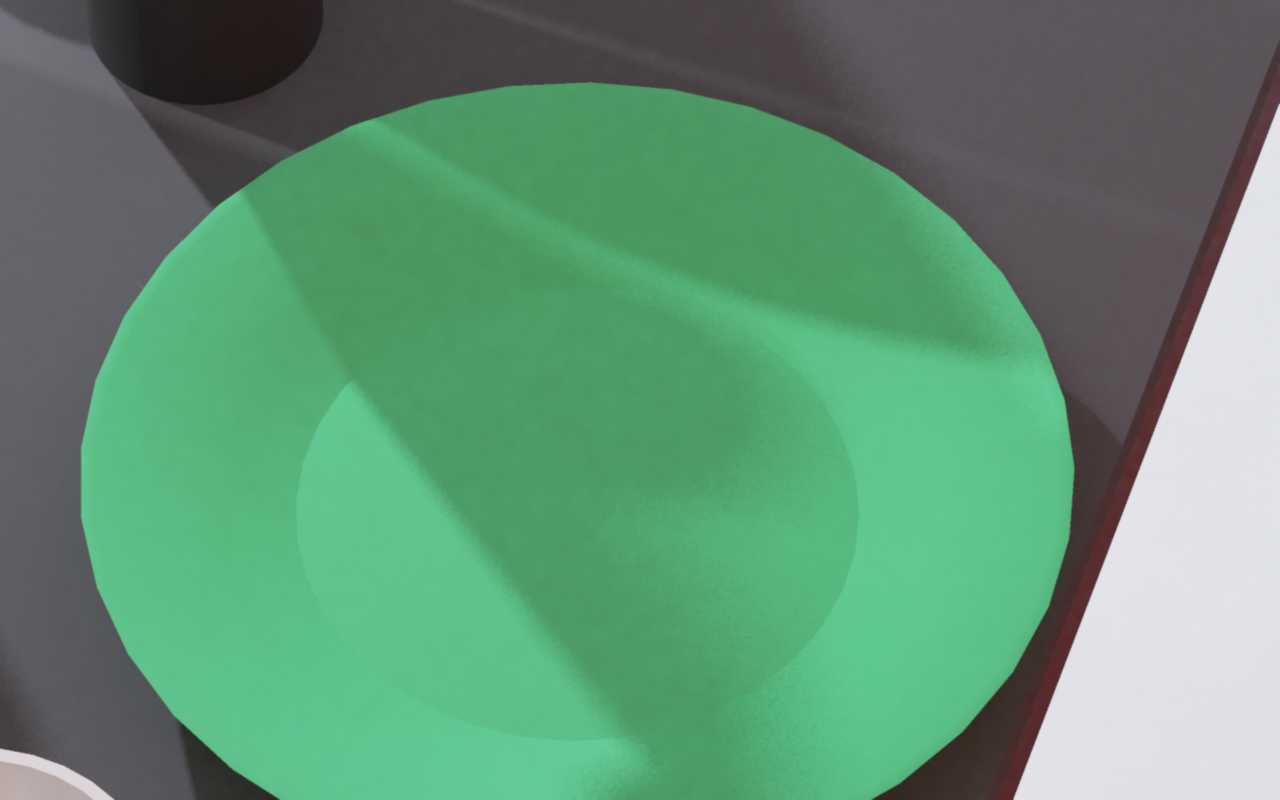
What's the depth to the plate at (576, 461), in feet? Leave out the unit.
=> 4.2
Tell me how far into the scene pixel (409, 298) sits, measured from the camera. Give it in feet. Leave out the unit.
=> 4.3
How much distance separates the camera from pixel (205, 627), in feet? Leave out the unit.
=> 4.1
